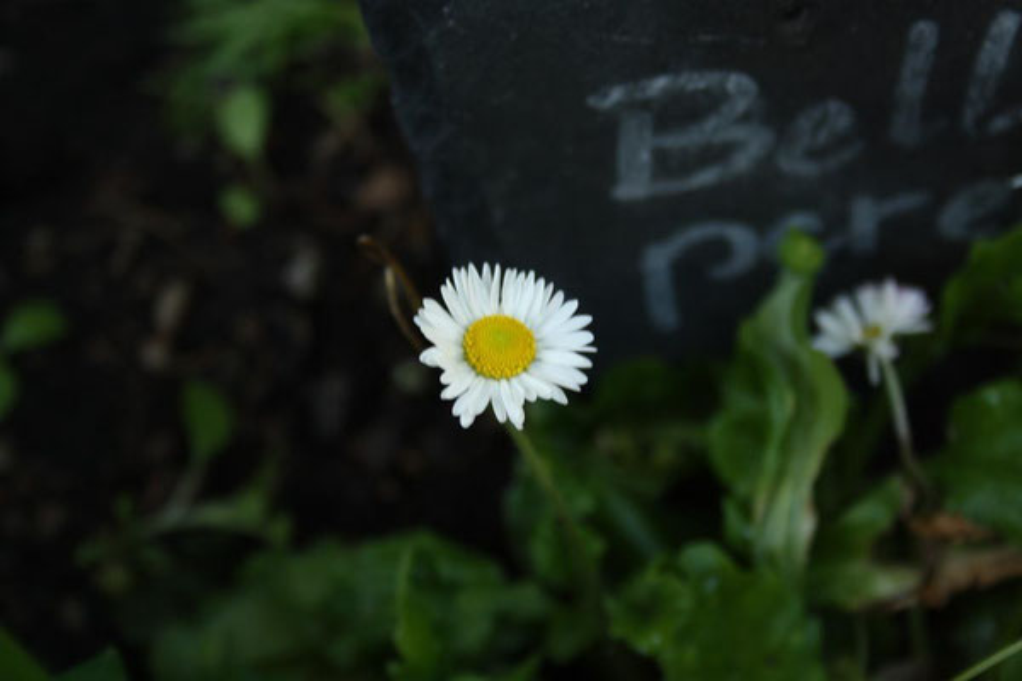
(1) Estimate depth: the white daisy at [503, 343]. Give it in cm. Reply in plain English.
Solution: Approximately 18.4cm.
(2) Please report the distance between the lens and the yellow disc florets at [499, 346]. Give it in cm. Reply in plain English.
Solution: 18.3cm.
(3) Can you tell how far the flower stem at [566, 523] is from the camera? Give it in cm. Reply in plain English.
Solution: 21.0cm.
(4) camera to the green leaf at [779, 421] distance pls
Give it in cm. Reply in plain English.
Solution: The camera is 23.0cm from the green leaf at [779, 421].
(5) If I drew a straight line from the flower stem at [566, 523] to the white daisy at [503, 343], how long would it be? Give it in cm. Reply in plain English.
Solution: About 3.7cm apart.
(6) The spot at [513, 12] and the spot at [983, 160]: which one is nearer to the camera? Reply in plain English.
Solution: Should be the spot at [513, 12].
